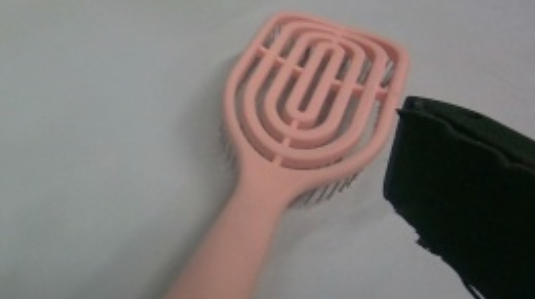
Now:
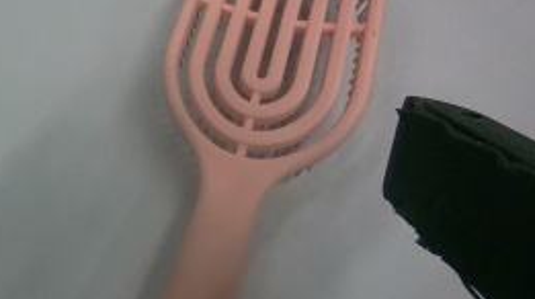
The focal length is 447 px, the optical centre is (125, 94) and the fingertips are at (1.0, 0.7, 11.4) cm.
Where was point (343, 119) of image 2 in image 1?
[365, 149]
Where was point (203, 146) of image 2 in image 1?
[247, 152]
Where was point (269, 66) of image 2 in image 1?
[308, 105]
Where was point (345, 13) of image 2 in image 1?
[372, 80]
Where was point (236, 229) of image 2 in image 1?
[262, 222]
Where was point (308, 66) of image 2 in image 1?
[340, 109]
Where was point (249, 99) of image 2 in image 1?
[289, 124]
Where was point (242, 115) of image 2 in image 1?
[282, 135]
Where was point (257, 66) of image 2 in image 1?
[298, 103]
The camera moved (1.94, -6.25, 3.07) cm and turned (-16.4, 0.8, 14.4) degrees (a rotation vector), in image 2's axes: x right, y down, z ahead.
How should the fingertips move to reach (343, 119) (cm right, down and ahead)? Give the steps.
In image 1: (365, 149)
Lens distortion: small
Without the rotation = (365, 149) rotated by (16.4, -0.8, -14.4) degrees = (353, -41)
Shift in y = -41 - 119 = -160 px
Pixels from centre = -41 - 94 = -135 px
Depth = (focal length * move down - pixels from centre * move ahead) / shift = (447 * (-6.25) - (-135) * 3.07) / (-160) = (-2793.75 - (-414.45)) / (-160) = -2379.3 / (-160) = 14.9 cm
Right of the camera = (x - centre x) * depth / focal length = (343 - 125) * 14.9 / 447 = 7.3 cm
Down from the camera = (y - centre y) * depth / focal length = (119 - 94) * 14.9 / 447 = 0.8 cm
From the fingertips = (right, down, depth) - fingertips = (7.3, 0.8, 14.9) - (1.0, 0.7, 11.4) = (6.3, 0.1, 3.5) cm
Is that point where the fingertips would close? no
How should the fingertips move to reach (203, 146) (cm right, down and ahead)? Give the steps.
In image 1: (247, 152)
Lens distortion: small
Without the rotation = (247, 152) rotated by (16.4, -0.8, -14.4) degrees = (236, -7)
Shift in y = -7 - 146 = -153 px
Pixels from centre = -7 - 94 = -101 px
Depth = (focal length * move down - pixels from centre * move ahead) / shift = (447 * (-6.25) - (-101) * 3.07) / (-153) = (-2793.75 - (-310.07)) / (-153) = -2483.68 / (-153) = 16.2 cm
Right of the camera = (x - centre x) * depth / focal length = (203 - 125) * 16.2 / 447 = 2.8 cm
Down from the camera = (y - centre y) * depth / focal length = (146 - 94) * 16.2 / 447 = 1.9 cm
From the fingertips = (right, down, depth) - fingertips = (2.8, 1.9, 16.2) - (1.0, 0.7, 11.4) = (1.8, 1.2, 4.8) cm
Is that point where the fingertips would close? no
